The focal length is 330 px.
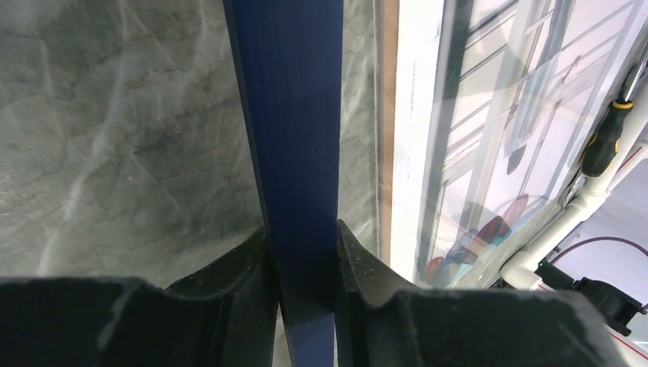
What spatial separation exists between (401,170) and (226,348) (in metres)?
0.145

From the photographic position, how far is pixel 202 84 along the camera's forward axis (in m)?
0.102

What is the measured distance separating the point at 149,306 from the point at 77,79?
0.240ft

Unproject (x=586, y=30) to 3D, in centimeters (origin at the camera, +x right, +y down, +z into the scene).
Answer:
(18.5, -10.9, 22.9)

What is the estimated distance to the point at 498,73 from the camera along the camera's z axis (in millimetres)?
191

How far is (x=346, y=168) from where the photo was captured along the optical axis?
0.534 feet

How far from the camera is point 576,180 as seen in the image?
0.462 m

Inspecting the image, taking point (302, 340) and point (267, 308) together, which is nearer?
point (267, 308)

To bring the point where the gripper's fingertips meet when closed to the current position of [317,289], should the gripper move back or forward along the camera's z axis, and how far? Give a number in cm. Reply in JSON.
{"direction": "back", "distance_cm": 3.3}

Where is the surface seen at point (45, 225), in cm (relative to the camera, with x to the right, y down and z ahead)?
(-8.3, 1.2, 9.7)

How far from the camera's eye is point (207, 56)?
0.098m

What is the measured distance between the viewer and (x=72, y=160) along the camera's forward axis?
0.092 m

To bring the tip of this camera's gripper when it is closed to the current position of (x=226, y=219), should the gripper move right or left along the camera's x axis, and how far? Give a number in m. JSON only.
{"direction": "left", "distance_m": 0.034}

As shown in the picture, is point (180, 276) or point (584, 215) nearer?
point (180, 276)

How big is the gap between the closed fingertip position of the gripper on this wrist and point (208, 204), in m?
0.045

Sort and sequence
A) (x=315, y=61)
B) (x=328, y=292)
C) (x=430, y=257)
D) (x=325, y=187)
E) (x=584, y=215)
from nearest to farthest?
(x=315, y=61) → (x=325, y=187) → (x=328, y=292) → (x=430, y=257) → (x=584, y=215)

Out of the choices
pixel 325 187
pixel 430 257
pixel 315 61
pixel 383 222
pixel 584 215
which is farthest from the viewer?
pixel 584 215

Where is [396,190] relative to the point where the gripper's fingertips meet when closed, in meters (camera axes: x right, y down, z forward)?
(0.050, -0.014, 0.045)

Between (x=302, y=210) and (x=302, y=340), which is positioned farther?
(x=302, y=340)

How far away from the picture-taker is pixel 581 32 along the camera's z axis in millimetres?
226

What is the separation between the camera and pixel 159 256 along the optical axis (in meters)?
0.126

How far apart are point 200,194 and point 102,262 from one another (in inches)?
1.58

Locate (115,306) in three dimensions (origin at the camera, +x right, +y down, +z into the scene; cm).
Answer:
(-2.1, 1.2, 3.4)

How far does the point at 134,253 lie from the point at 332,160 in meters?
0.084

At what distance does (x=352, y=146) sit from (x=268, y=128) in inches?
3.41

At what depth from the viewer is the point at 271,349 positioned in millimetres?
110

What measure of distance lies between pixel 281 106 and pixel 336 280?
0.064m
